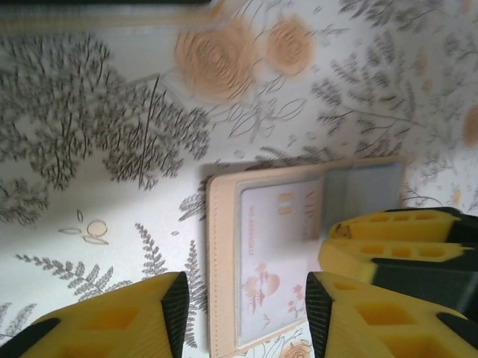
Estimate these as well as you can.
<question>If the end effector travels 10 cm straight along where it's pointed, does it stop short of the thin pale card?
A) No B) Yes</question>
<answer>A) No</answer>
<question>Determine the left-right offset of the thin pale card from the fingertips. In centimeters, please.</question>
<answer>right: 1.8 cm</answer>
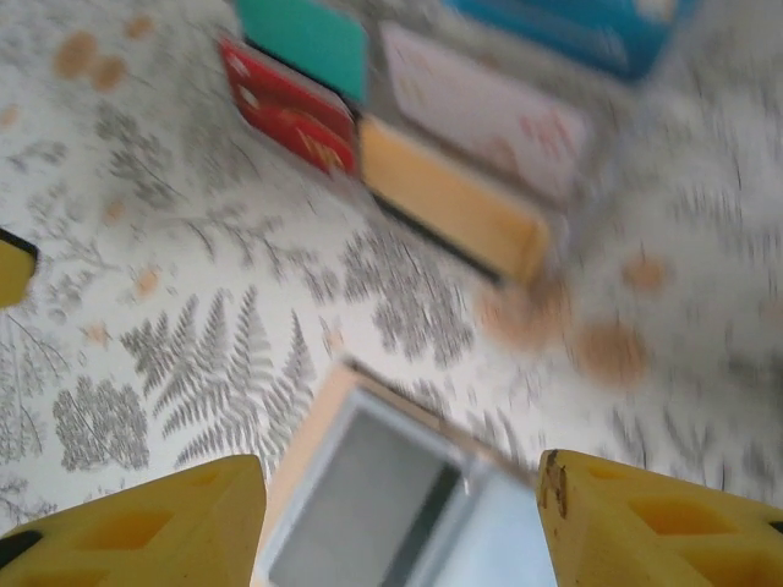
<question>If the end effector travels 32 cm straight along where it's pointed, does it stop short of the red credit card near 282,103?
A) Yes B) No</question>
<answer>B) No</answer>
<question>Determine the left-right offset of the red credit card near 282,103 from the fingertips.
A) right: 5.4 cm B) left: 5.4 cm</question>
<answer>B) left: 5.4 cm</answer>
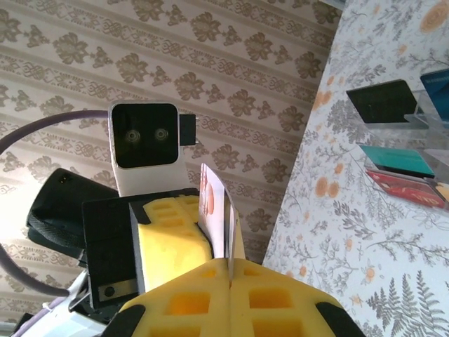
<question>If the end effector travels 10 cm straight along where it's pointed, does it stop short of the teal card near 405,159?
A) No B) Yes</question>
<answer>B) Yes</answer>
<question>Determine the left-right offset of the red card near 417,191 from the fingertips.
A) left: 19.9 cm B) right: 19.9 cm</question>
<answer>B) right: 19.9 cm</answer>
